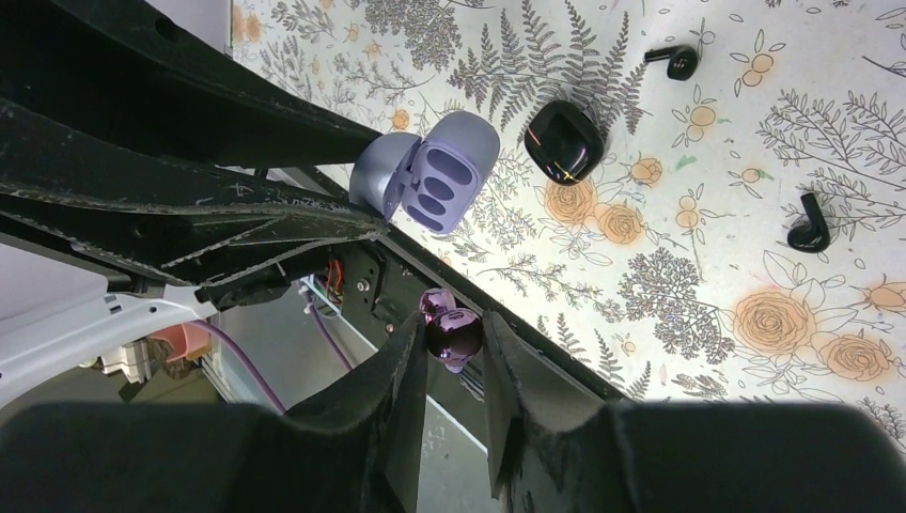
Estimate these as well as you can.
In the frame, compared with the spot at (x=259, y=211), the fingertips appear lower.
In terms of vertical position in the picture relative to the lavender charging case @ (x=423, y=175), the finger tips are further down.
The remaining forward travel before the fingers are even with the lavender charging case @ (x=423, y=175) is 5.5 cm.
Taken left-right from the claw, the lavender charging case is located 1.2 cm left.
